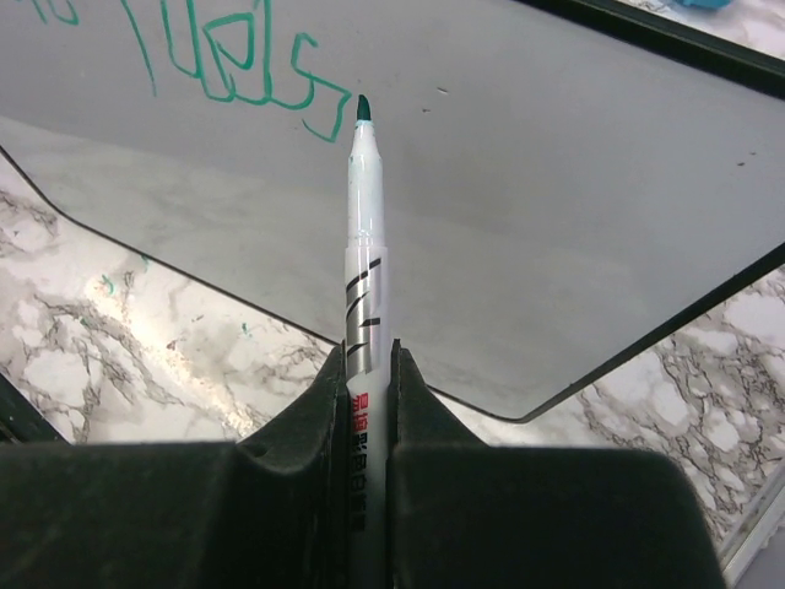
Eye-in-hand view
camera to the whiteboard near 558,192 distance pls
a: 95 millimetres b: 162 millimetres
b: 162 millimetres
